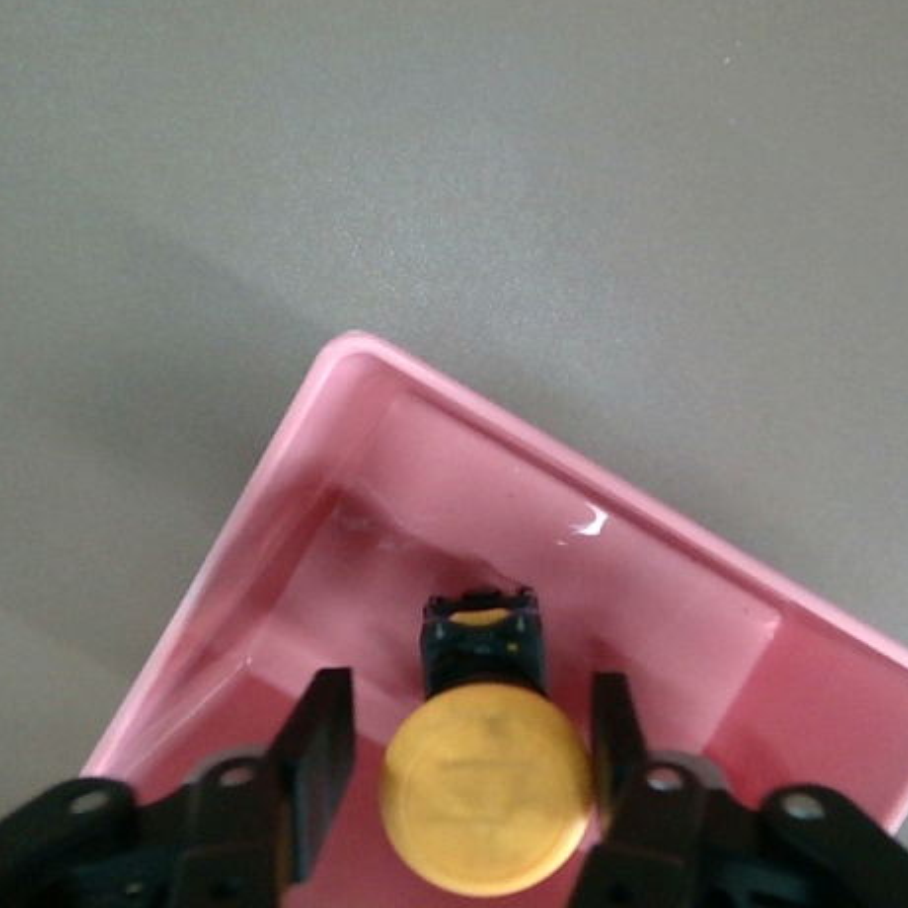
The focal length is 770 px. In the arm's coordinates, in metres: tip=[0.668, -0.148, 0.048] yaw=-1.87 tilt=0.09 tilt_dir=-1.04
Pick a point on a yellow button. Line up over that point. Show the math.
Yellow button: pixel (482, 786)
Spot straight below the gripper: (475, 715)
Gap right in the image ~ 0.001 m
Gap up in the image ~ 0.000 m
Image right, in the arm's axes = (cos(yaw), sin(yaw)) = (cos(-1.87), sin(-1.87)) = (-0.295, -0.956)
Image up, in the arm's axes = (-sin(yaw), cos(yaw)) = (0.956, -0.295)
Move = gap right * image right + gap up * image up = 0.001 * (-0.295, -0.956) + 0.000 * (0.956, -0.295) = (0.000, -0.001) m
Goal = tip + move = (0.668, -0.148) + (0.000, -0.001) = (0.668, -0.149) m
Distance to move = sqrt(0.000**2 + (-0.001)**2) = 0.001 m
Lined up to begin with (within 0.02 m)? 0.001 < 0.02, so yes
